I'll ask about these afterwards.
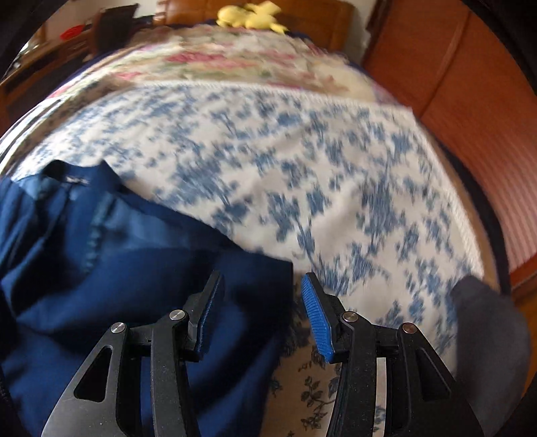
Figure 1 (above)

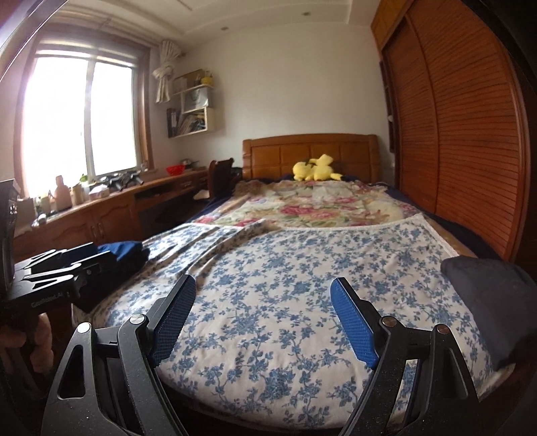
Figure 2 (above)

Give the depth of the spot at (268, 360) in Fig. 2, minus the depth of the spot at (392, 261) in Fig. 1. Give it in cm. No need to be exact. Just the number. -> 12
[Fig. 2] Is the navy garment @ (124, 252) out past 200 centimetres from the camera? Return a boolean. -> False
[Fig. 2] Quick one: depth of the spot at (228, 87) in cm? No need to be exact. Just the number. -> 201
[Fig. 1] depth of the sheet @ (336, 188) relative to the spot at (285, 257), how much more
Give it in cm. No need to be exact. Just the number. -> 5
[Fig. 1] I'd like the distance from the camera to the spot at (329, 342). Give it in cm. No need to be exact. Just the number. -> 7
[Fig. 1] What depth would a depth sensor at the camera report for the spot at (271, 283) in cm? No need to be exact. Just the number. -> 14
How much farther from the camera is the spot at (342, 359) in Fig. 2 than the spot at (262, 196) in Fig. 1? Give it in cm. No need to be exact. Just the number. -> 7
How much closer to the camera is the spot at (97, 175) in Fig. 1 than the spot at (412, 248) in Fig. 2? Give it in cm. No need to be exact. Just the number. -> 45
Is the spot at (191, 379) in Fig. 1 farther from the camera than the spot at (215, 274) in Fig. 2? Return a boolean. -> False
